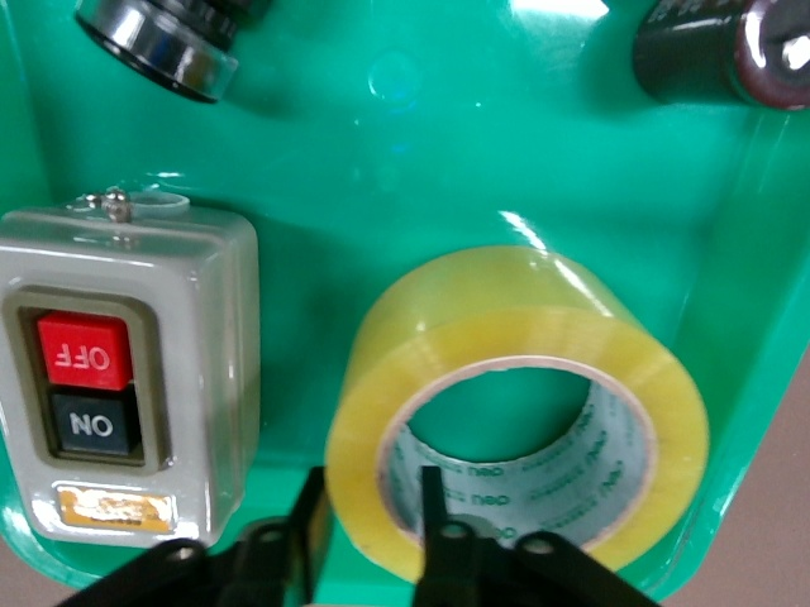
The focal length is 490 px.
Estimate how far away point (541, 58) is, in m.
0.139
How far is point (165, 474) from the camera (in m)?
0.135
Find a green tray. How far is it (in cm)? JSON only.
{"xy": [377, 129], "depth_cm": 14.7}
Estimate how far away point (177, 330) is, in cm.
12.0
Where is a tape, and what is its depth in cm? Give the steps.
Position in the image: (476, 312)
Edges: (335, 420), (700, 399)
Apparent span = √((700 − 335)² + (420 − 399)²) = 366 px
Real span ≈ 9.4 cm
Distance from the camera = focal length × real span / apparent span = 490 × 9.4 / 366 = 12.6 cm
